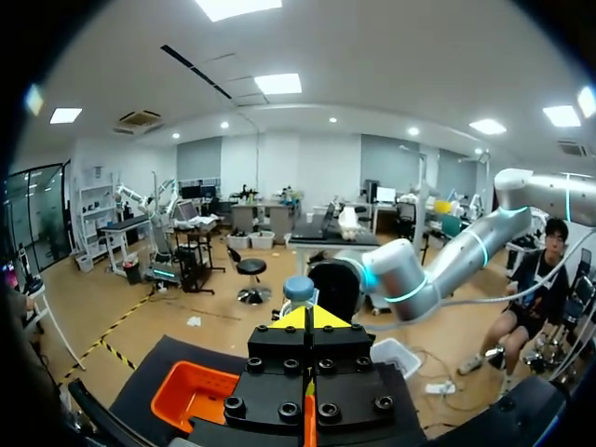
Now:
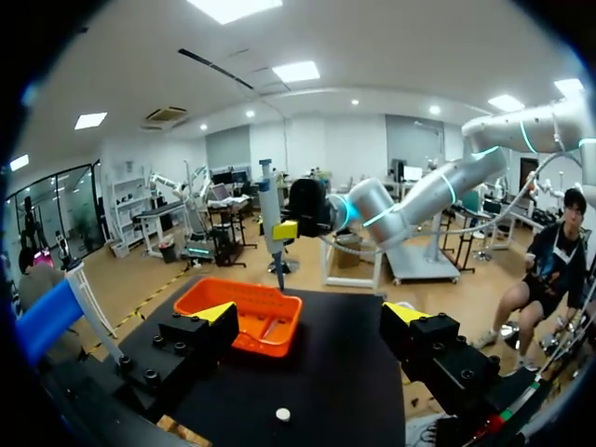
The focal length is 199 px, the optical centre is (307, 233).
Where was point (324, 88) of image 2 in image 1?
[304, 104]
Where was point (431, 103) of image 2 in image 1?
[412, 125]
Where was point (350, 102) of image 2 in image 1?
[328, 120]
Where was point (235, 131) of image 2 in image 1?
[207, 142]
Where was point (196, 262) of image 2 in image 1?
[161, 285]
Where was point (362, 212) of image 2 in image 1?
[389, 285]
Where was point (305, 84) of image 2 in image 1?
[285, 98]
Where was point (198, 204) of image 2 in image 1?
[164, 221]
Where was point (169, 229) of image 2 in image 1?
[134, 243]
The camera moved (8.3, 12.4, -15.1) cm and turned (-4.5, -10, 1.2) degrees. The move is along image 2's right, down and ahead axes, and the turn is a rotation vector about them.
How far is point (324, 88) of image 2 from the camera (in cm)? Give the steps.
Match in image 1: (304, 104)
Lens distortion: too large to triangulate
Estimated depth ~ 279.9 cm
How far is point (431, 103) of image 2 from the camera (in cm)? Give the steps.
Match in image 1: (412, 125)
Lens distortion: too large to triangulate
Estimated depth ~ 273.6 cm
